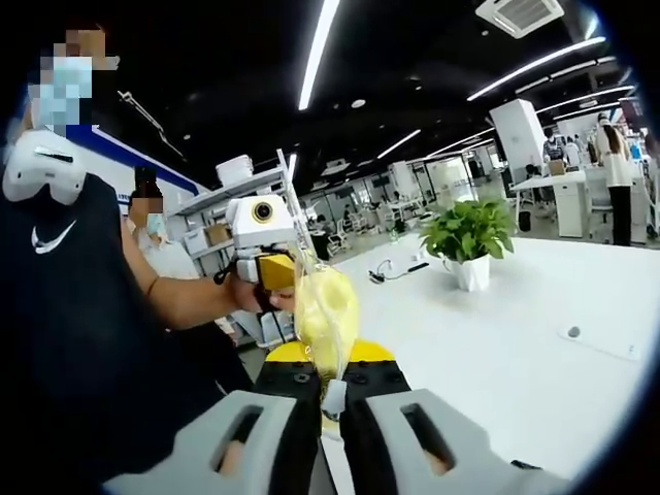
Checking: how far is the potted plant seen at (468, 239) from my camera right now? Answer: 0.55 m
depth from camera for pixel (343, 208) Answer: 5.79 m
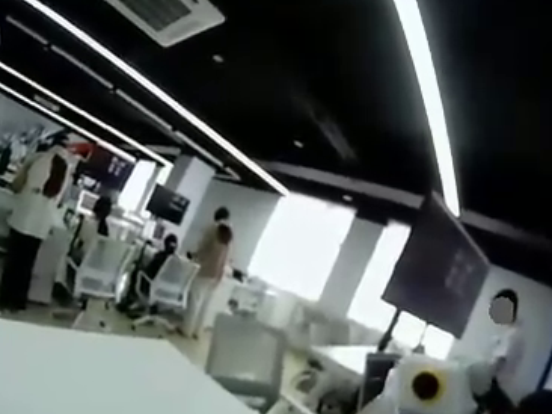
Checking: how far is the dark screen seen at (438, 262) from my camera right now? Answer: 0.89 m
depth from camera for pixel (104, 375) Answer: 0.75 m
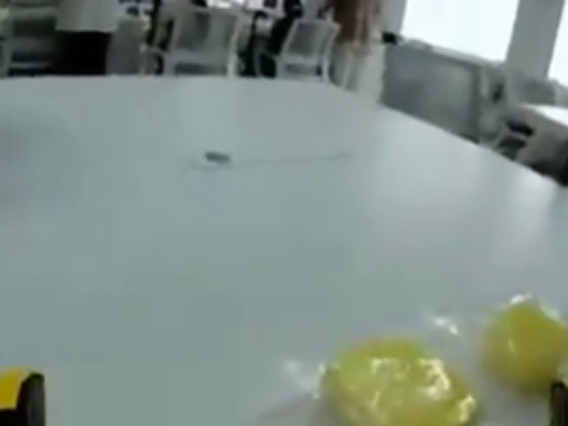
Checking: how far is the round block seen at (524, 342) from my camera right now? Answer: 0.30 m
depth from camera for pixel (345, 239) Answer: 0.49 m
